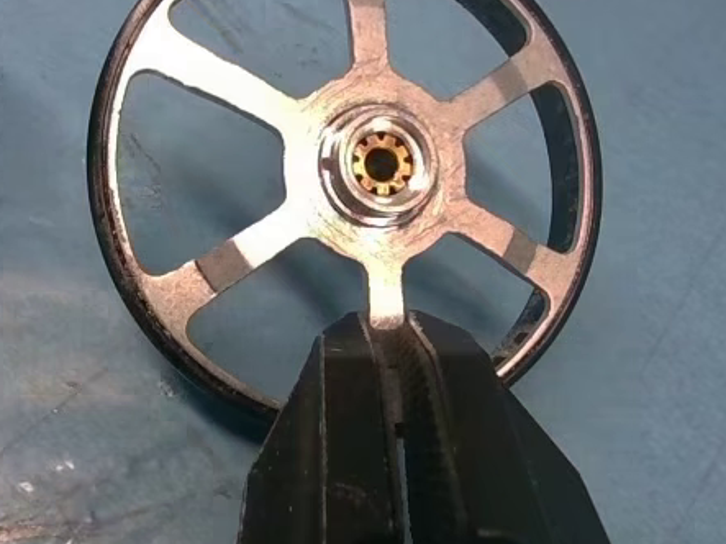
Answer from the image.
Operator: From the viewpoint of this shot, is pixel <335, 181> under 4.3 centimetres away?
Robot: nope
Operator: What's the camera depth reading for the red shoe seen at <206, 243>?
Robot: red shoe not found
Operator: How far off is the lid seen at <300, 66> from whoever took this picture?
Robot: not found
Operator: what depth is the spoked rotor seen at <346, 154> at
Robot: 9.8 centimetres
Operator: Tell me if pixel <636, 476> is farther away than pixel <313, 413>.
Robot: yep
